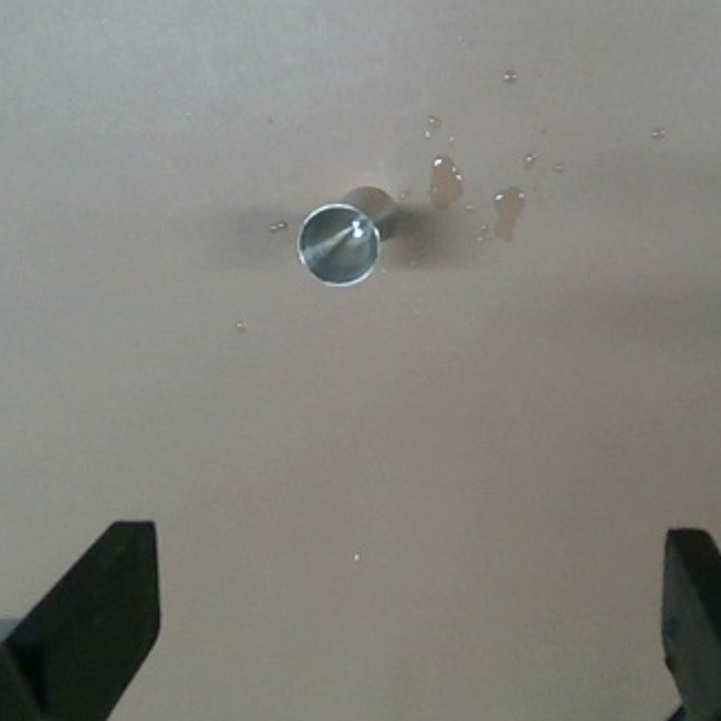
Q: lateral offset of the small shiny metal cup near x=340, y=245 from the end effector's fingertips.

left 6.6 centimeters

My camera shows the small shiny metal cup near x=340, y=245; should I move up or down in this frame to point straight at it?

up

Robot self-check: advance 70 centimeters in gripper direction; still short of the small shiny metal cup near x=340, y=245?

no

